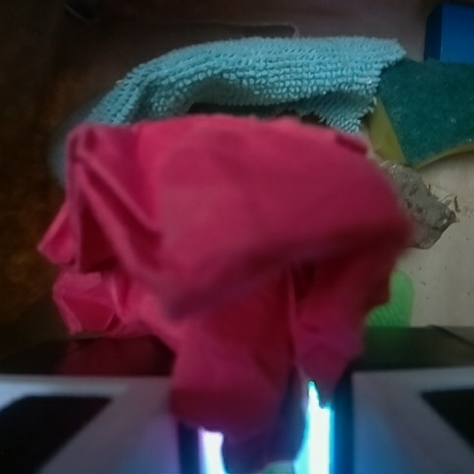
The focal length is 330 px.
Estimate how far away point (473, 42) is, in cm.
12.3
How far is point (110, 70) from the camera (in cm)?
14.7
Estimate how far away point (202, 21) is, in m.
0.147
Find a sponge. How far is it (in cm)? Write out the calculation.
Location: (439, 109)
Endpoints: (450, 154), (453, 64)
Size in pixels = √((453 - 450)² + (154 - 64)²) = 90 px
Physical size ≈ 3.4 cm
Distance from the camera = focal length · physical size / size in pixels = 330 · 3.4 / 90 = 12.5 cm
